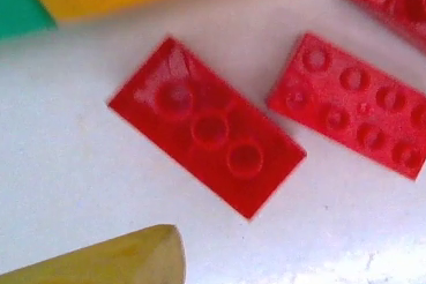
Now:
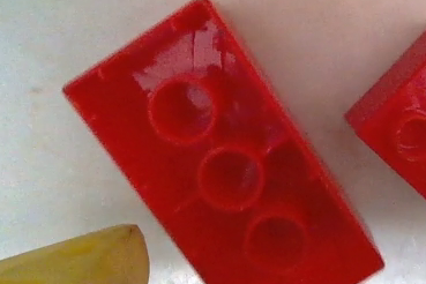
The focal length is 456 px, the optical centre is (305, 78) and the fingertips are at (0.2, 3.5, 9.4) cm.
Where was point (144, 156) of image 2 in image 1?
[159, 131]
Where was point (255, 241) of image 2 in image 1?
[233, 160]
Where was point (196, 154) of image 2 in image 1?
[188, 123]
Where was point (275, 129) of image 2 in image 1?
[228, 99]
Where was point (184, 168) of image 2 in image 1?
[183, 132]
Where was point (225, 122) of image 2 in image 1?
[199, 102]
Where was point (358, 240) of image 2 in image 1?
[289, 146]
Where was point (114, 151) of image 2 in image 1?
[143, 131]
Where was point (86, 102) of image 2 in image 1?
[119, 109]
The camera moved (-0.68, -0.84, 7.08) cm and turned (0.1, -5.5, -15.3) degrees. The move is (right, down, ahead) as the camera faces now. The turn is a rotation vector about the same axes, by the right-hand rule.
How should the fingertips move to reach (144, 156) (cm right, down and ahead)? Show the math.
Match in image 1: (159, 131)
Lens distortion: small
Corrected for the turn = (159, 131) rotated by (-0.1, 5.5, 15.3) degrees = (197, 97)
Parallax in y = 97 - 156 = -59 px
Pixels from centre = 97 - 78 = 19 px
Depth = (focal length * move down - pixels from centre * move ahead) / parallax = (456 * (-0.84) - 19 * 7.08) / (-59) = (-383.04 - 134.52) / (-59) = -517.56 / (-59) = 8.8 cm
Right of the camera = (x - centre x) * depth / focal length = (144 - 305) * 8.8 / 456 = -3.1 cm
Down from the camera = (y - centre y) * depth / focal length = (156 - 78) * 8.8 / 456 = 1.5 cm
Offset = (right, down, depth) - fingertips = (-3.1, 1.5, 8.8) - (0.2, 3.5, 9.4) = (-3.3, -2.0, -0.6) cm
Between the fingers? no
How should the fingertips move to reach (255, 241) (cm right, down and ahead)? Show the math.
Match in image 1: (233, 160)
Lens distortion: small
Corrected for the turn = (233, 160) rotated by (-0.1, 5.5, 15.3) degrees = (258, 144)
Parallax in y = 144 - 241 = -97 px
Pixels from centre = 144 - 78 = 66 px
Depth = (focal length * move down - pixels from centre * move ahead) / parallax = (456 * (-0.84) - 66 * 7.08) / (-97) = (-383.04 - 467.28) / (-97) = -850.32 / (-97) = 8.8 cm
Right of the camera = (x - centre x) * depth / focal length = (255 - 305) * 8.8 / 456 = -1.0 cm
Down from the camera = (y - centre y) * depth / focal length = (241 - 78) * 8.8 / 456 = 3.1 cm
Offset = (right, down, depth) - fingertips = (-1.0, 3.1, 8.8) - (0.2, 3.5, 9.4) = (-1.2, -0.4, -0.6) cm
Between the fingers? yes
